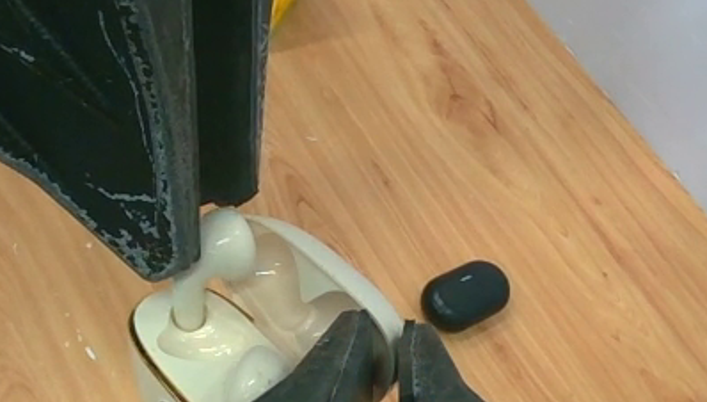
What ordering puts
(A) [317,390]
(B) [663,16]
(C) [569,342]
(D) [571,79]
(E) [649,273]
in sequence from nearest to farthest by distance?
(A) [317,390], (C) [569,342], (E) [649,273], (B) [663,16], (D) [571,79]

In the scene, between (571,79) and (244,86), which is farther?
(571,79)

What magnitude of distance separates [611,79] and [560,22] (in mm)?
77

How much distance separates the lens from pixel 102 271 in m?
0.458

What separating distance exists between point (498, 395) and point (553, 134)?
10.07 inches

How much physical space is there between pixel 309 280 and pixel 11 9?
72mm

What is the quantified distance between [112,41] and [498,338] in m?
0.424

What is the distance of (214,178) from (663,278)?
500 mm

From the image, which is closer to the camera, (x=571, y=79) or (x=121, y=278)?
(x=121, y=278)

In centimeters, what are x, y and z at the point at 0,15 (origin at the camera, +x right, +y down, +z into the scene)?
(-5.2, -2.7, 11.8)

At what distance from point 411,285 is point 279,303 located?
35.7 cm

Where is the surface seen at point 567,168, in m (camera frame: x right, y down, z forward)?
(0.177, -0.027, 0.619)

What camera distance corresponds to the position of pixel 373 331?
135 millimetres

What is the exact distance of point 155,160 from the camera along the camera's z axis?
0.420ft

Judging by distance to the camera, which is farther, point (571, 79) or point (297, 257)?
point (571, 79)

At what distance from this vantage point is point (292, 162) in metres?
0.545

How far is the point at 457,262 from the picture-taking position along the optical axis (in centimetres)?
53.2

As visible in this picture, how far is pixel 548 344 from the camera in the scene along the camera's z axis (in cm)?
51.0

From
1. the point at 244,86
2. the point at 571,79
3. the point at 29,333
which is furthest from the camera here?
the point at 571,79

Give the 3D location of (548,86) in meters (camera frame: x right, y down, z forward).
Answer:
(0.174, -0.102, 0.674)

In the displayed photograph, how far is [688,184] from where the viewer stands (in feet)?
2.095

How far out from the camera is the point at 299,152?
55.3 centimetres

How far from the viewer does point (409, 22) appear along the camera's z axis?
26.50 inches
